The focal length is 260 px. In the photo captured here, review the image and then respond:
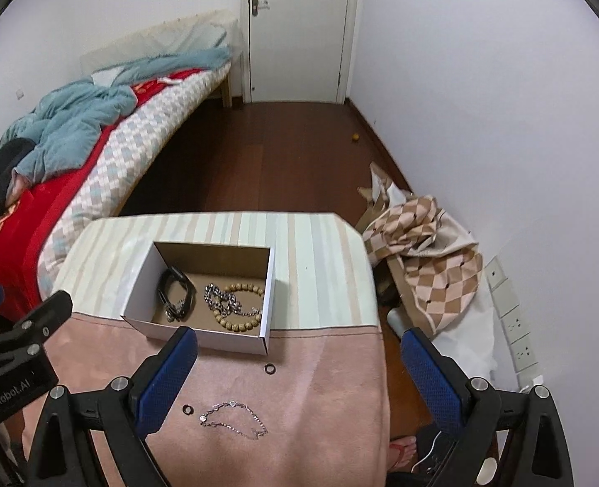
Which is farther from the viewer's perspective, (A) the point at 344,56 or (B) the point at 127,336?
(A) the point at 344,56

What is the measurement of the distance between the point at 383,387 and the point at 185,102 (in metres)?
1.25

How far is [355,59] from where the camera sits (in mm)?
1731

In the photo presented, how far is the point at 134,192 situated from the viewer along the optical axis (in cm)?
118.6

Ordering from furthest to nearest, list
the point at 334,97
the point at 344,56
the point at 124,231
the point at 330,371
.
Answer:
the point at 334,97, the point at 344,56, the point at 124,231, the point at 330,371

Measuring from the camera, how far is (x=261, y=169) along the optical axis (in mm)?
1335

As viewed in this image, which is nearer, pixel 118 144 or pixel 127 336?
pixel 127 336

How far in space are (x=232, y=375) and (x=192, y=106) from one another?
120.4cm

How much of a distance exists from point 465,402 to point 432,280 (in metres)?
0.71

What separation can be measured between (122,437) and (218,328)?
29.1 cm

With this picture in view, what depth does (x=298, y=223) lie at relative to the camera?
0.45 metres

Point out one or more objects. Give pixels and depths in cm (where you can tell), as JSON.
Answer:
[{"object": "thin chain", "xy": [233, 418]}, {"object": "chunky silver chain", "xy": [221, 301]}, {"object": "pink cloth", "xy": [300, 390], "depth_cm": 27.1}, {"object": "black strap", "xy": [174, 293], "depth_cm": 34.5}, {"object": "wooden bead bracelet", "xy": [244, 307]}]

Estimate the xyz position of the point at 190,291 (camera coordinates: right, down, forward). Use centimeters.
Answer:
(-15.4, 6.6, 33.5)

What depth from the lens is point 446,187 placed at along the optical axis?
879 mm

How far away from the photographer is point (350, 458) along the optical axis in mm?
214

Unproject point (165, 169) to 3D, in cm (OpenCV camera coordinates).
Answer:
(-78.9, -44.9, 132.6)

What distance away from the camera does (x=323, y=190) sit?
48.90 inches

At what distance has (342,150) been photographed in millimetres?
1525
